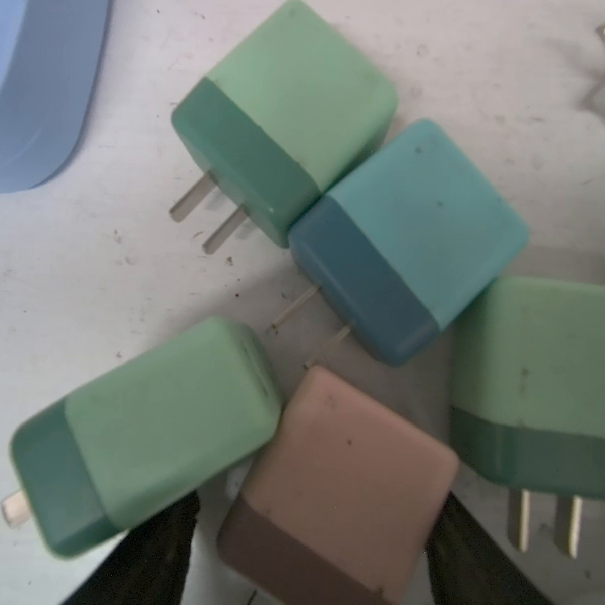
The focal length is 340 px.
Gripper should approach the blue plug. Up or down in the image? up
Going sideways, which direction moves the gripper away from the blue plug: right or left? left
